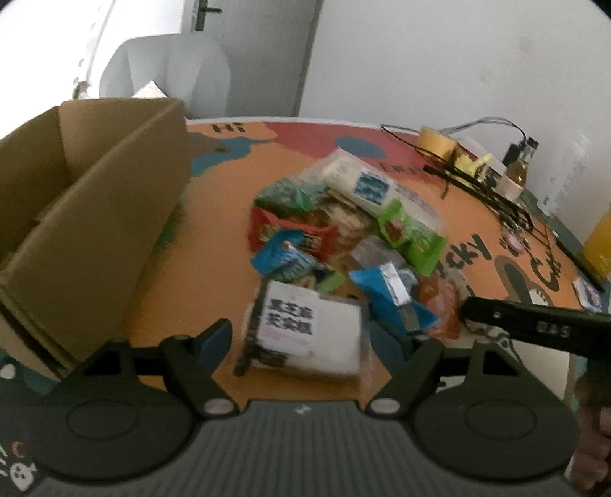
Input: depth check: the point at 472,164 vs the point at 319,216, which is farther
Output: the point at 472,164
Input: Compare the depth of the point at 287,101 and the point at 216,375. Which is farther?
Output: the point at 287,101
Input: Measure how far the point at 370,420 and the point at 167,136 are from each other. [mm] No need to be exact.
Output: 206 mm
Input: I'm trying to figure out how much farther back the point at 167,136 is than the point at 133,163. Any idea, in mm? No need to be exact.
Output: 39 mm
